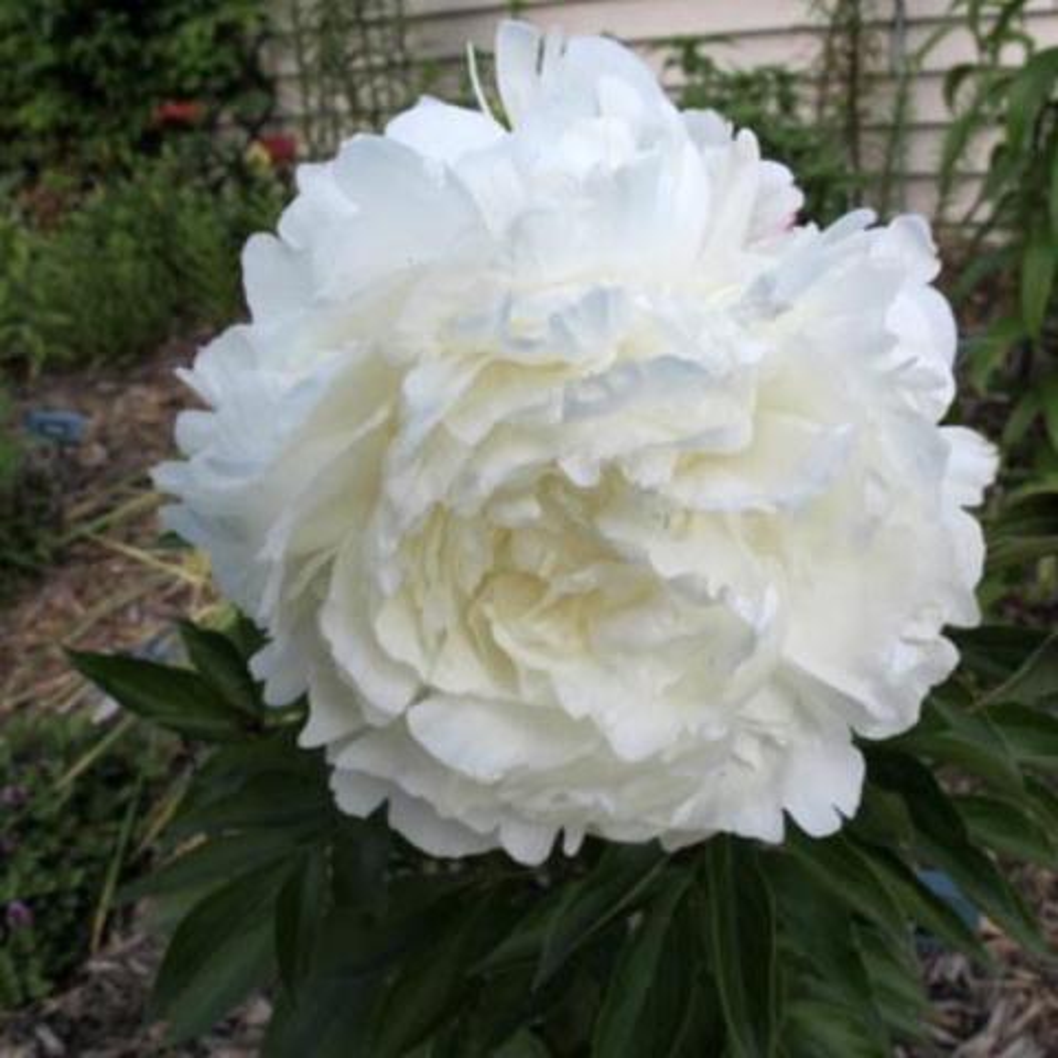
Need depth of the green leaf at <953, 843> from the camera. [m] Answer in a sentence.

Relative to the camera, the green leaf at <953, 843> sits at a depth of 0.596 metres.

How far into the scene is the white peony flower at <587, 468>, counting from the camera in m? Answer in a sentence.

The depth of the white peony flower at <587, 468> is 0.505 metres.

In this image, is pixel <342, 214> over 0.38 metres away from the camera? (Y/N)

Y

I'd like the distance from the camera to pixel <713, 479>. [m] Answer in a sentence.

From where the picture was taken, pixel <713, 479> is about 0.509 metres away.

